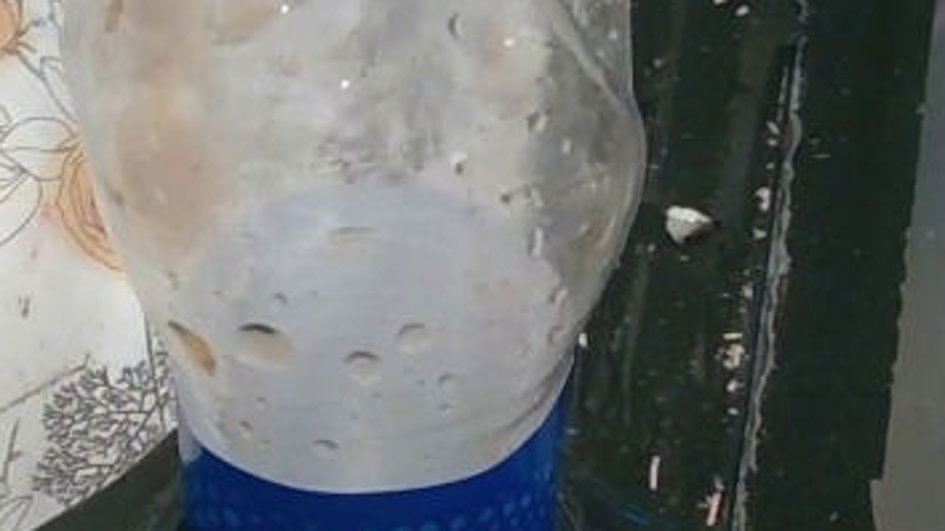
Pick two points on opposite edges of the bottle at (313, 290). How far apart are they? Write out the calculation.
Physical span ≈ 3.7 cm
Endpoints: (137, 290), (599, 290)
Apparent span = 599 − 137 = 462 px
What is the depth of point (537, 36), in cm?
7.1
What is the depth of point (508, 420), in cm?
8.3
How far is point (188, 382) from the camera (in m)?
0.086
